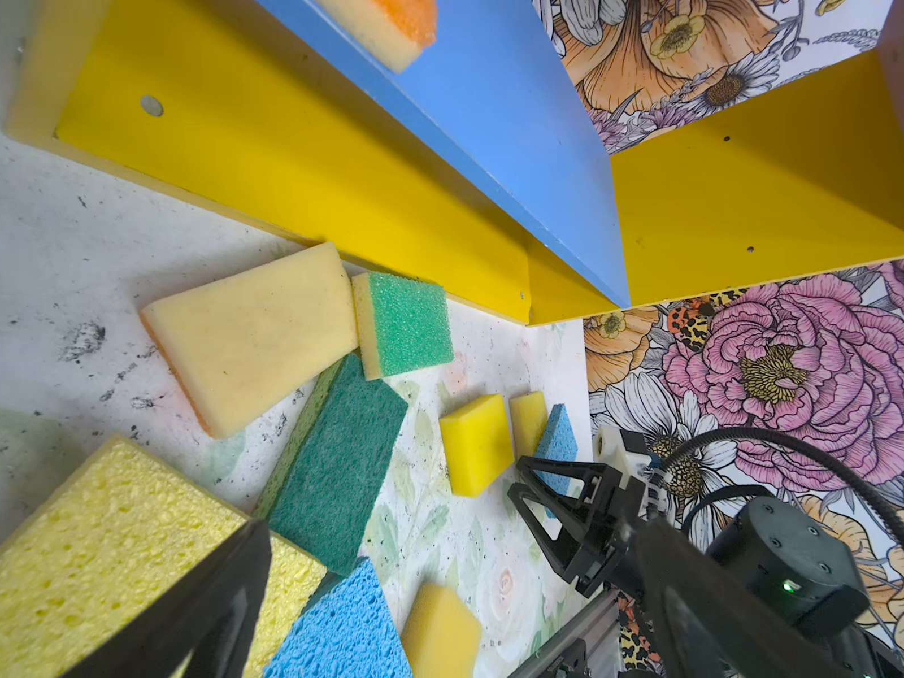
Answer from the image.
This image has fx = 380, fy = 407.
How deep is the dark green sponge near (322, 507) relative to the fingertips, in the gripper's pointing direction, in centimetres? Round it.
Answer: Close to 10 centimetres.
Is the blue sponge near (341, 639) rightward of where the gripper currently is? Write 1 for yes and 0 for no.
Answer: 0
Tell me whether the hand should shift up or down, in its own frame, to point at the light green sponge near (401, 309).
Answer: You'd move down.
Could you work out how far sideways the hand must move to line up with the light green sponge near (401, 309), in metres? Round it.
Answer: Roughly 0.04 metres left.
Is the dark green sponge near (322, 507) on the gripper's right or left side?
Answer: Left, no doubt.
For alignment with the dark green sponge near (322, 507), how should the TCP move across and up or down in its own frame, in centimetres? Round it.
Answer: Move 8 centimetres left and 11 centimetres down.
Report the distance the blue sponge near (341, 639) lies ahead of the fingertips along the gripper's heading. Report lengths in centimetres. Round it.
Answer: Still 6 centimetres.
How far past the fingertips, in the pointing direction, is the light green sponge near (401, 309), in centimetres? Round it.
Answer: Roughly 20 centimetres ahead of the tips.
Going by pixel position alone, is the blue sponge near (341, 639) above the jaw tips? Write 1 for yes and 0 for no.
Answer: 0.
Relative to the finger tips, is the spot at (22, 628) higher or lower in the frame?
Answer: In the frame, the spot at (22, 628) appears lower than the finger tips.
